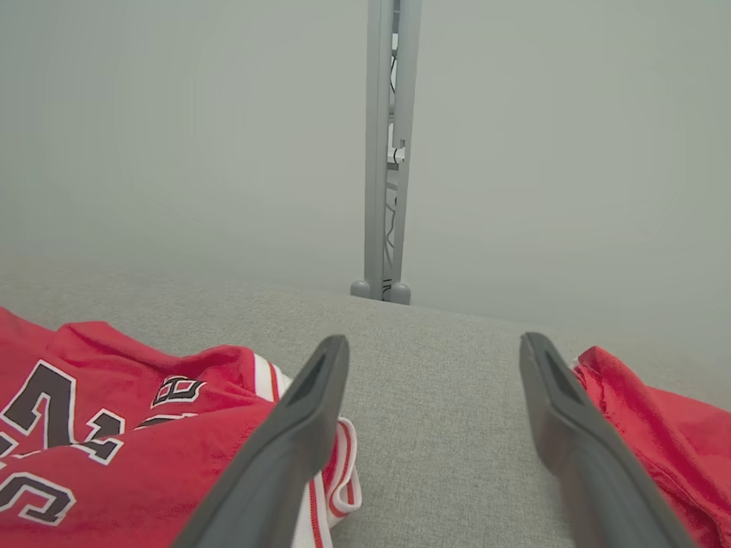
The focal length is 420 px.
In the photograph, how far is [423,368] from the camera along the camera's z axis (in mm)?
367

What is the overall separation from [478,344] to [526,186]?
1.302ft

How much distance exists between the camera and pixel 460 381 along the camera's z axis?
13.84 inches

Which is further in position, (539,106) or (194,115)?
(194,115)

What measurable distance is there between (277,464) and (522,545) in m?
0.216

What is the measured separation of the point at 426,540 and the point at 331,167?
64.1 centimetres

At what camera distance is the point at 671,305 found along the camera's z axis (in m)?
0.701

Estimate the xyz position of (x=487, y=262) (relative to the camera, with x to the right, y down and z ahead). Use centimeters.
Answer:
(22.6, -2.2, 76.8)

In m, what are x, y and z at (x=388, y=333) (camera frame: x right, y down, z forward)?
(0.024, 0.060, 0.426)

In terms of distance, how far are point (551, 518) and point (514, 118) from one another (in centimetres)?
60.2

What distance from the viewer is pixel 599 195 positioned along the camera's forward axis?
0.673 metres

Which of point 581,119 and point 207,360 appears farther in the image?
point 581,119

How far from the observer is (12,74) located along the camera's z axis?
83.2 centimetres

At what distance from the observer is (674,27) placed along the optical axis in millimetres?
565

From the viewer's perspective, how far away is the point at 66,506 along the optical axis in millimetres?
210

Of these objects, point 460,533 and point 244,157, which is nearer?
point 460,533

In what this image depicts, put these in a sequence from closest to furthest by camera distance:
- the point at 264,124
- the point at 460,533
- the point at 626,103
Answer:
the point at 460,533, the point at 626,103, the point at 264,124

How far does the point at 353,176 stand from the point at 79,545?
2.097 feet

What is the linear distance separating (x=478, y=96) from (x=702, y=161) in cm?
37.0

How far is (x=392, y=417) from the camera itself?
31.0 cm

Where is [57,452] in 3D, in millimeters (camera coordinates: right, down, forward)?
(-150, 88, 221)

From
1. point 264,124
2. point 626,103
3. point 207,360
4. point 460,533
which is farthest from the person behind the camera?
point 264,124

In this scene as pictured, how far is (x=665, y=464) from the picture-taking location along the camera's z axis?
0.736 feet
